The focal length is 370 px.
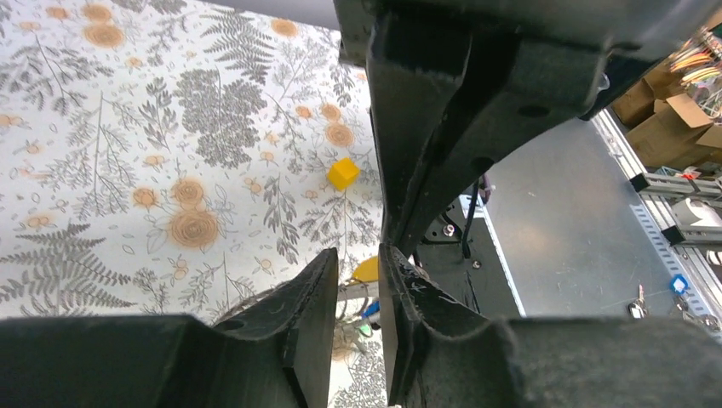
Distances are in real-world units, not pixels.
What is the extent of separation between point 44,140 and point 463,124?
0.41 m

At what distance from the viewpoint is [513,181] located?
56.3 centimetres

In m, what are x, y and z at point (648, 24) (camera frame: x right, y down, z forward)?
(0.062, -0.040, 0.079)

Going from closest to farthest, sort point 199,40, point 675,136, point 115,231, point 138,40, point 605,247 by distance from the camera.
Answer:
point 115,231 → point 138,40 → point 199,40 → point 605,247 → point 675,136

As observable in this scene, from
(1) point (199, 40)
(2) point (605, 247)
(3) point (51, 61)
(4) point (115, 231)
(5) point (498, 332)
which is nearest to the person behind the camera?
(5) point (498, 332)

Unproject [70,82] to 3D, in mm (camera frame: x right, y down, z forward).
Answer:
(-311, -133, 385)

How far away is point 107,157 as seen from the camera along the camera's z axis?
1.174ft

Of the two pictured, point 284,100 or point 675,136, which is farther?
point 675,136

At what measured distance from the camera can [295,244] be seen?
15.07 inches

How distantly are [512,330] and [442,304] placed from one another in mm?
54

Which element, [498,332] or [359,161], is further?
[359,161]

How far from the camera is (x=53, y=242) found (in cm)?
30.4

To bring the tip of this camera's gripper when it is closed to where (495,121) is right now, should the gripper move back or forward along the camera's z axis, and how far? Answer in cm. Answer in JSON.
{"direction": "back", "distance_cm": 5.4}

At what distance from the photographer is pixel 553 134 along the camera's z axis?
0.68 m

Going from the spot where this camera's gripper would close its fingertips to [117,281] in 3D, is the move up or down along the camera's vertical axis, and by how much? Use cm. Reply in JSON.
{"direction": "down", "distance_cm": 4.4}

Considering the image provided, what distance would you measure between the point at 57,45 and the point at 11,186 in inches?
7.40

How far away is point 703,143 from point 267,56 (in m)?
2.96

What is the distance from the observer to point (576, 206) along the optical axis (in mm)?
589

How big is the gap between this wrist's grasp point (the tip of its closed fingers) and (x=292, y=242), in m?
0.24

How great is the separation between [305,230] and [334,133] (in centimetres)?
15.5

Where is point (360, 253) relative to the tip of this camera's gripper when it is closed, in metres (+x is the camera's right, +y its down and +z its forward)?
(0.000, 0.032, 0.255)

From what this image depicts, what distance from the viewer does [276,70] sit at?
0.51 m

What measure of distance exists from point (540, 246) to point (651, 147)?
8.577 feet

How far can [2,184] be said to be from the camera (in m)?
0.31

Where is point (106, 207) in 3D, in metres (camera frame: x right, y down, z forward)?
(-0.236, 0.000, 0.334)

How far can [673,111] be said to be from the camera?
230.3cm

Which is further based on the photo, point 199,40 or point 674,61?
point 674,61
